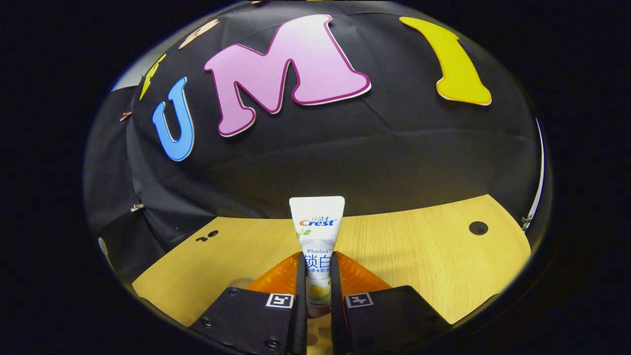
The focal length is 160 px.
Which is farther from the spot the photo was taken from, the toothpaste near 317,231 or point 345,266?
1: the toothpaste near 317,231
2: point 345,266
1: the toothpaste near 317,231
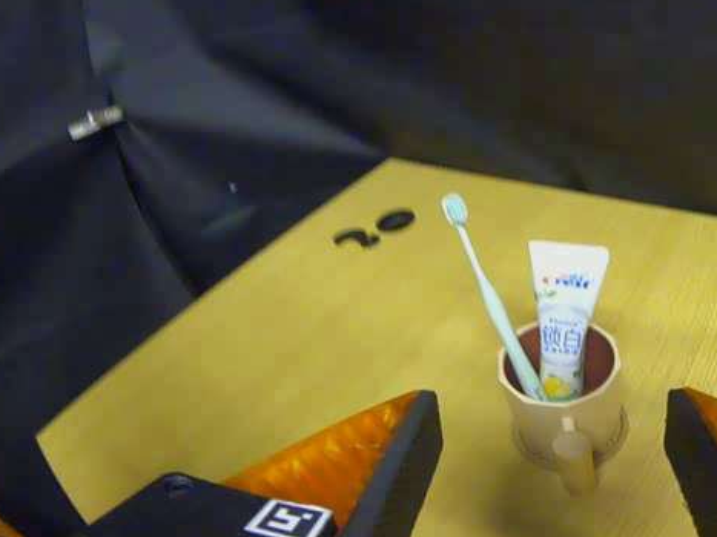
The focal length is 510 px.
Which is farther from the spot the photo was taken from, point 189,286 or point 327,361?
1: point 189,286
2: point 327,361
1: point 189,286
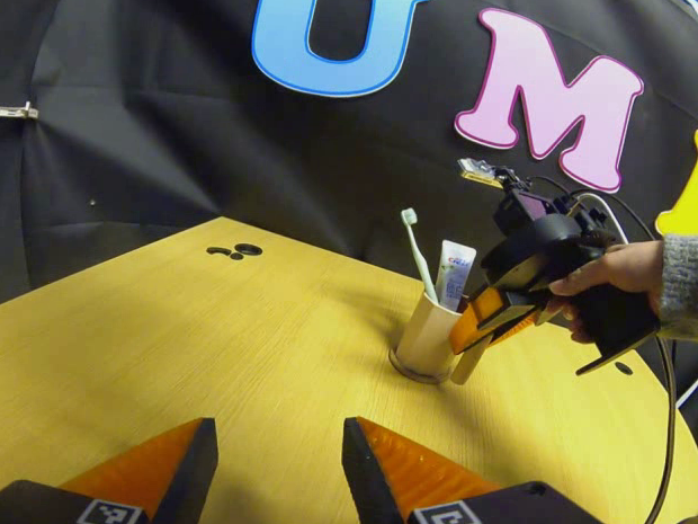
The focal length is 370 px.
Which is farther from the spot the photo was taken from, point 151,379 or the dark coaster near 411,372?
1: point 151,379
2: the dark coaster near 411,372
2: the dark coaster near 411,372
